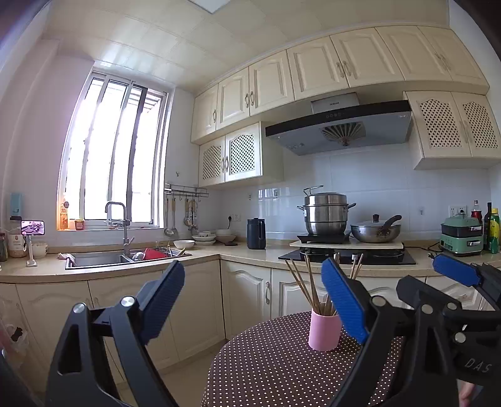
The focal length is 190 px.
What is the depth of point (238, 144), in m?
1.499
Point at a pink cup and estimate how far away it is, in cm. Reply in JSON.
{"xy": [324, 331], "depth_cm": 34.8}
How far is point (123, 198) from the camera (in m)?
1.295
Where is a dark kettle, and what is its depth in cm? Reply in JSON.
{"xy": [256, 233], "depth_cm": 137.3}
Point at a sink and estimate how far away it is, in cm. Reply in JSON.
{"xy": [103, 258], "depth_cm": 96.8}
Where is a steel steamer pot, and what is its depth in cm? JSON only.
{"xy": [326, 214], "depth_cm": 101.8}
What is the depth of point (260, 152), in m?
1.359
